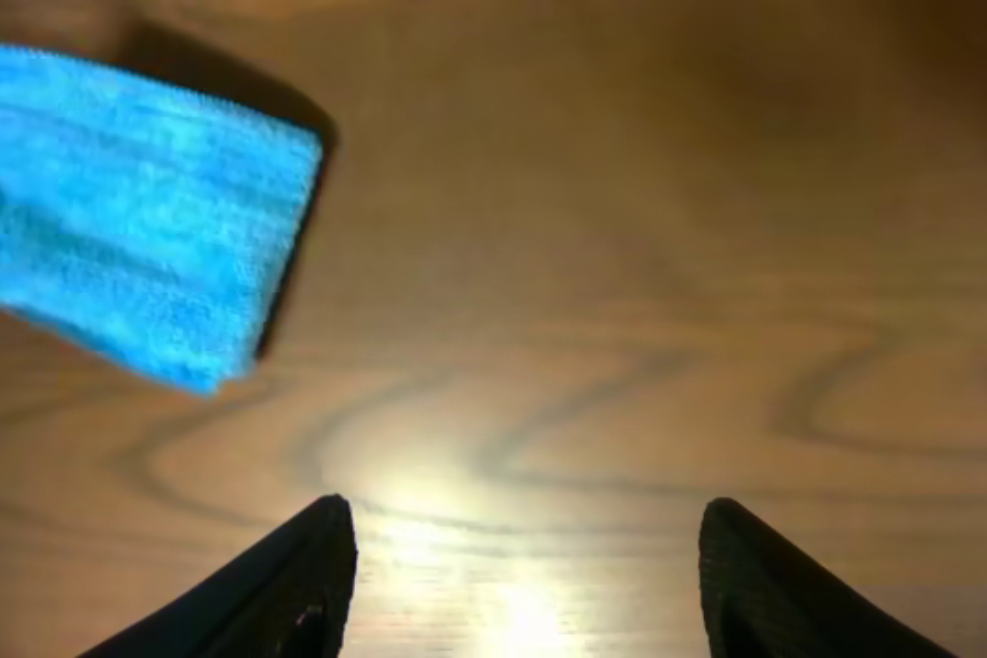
the blue cloth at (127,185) distance along gripper axis	19 cm.
lateral move to align with the blue cloth	Left 17 cm.
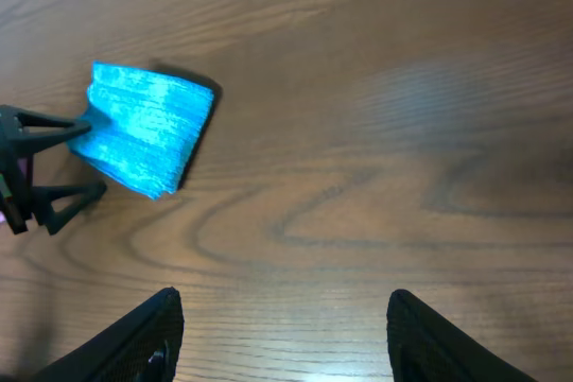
the blue cloth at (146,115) distance along gripper axis	29 cm.
lateral move to align with the blue cloth	Left 15 cm.
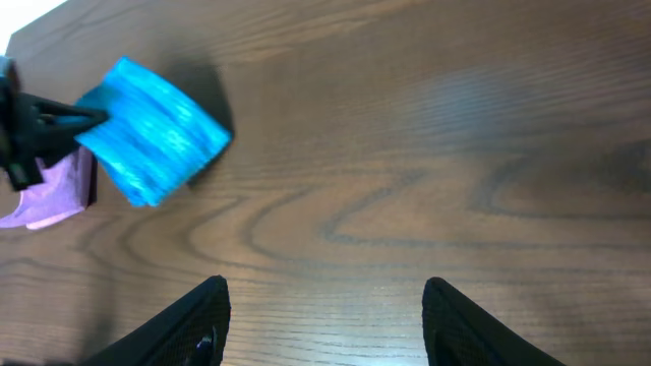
the blue cloth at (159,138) distance along gripper axis	27 cm.
lateral move to align with the blue cloth	Left 18 cm.
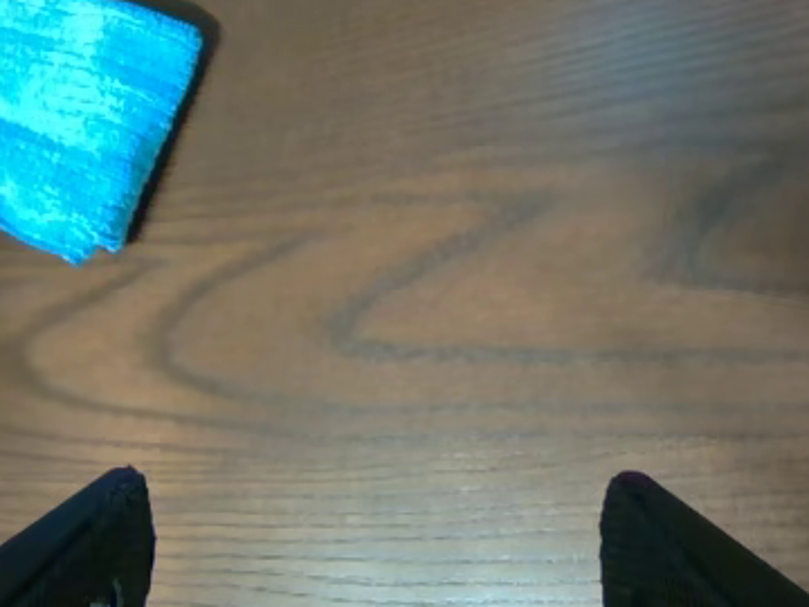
the blue cloth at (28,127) distance along gripper axis	28 cm.
lateral move to align with the blue cloth	Left 17 cm.
